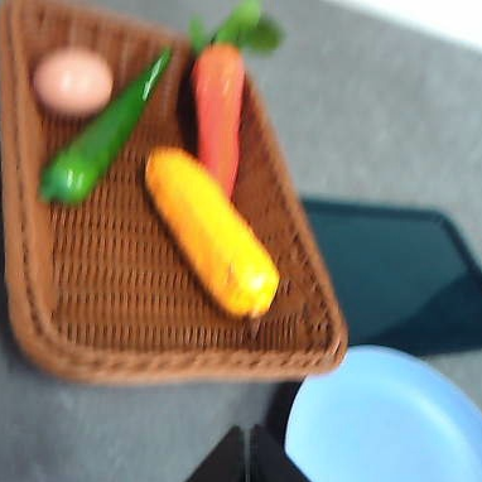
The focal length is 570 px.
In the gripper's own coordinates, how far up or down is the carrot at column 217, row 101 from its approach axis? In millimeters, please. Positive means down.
-62

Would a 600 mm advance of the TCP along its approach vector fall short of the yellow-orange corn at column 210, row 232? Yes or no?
no

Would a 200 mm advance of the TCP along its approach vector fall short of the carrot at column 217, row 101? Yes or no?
yes

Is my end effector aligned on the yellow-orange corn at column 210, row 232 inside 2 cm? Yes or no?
no

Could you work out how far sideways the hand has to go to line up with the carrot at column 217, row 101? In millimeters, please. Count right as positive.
-24

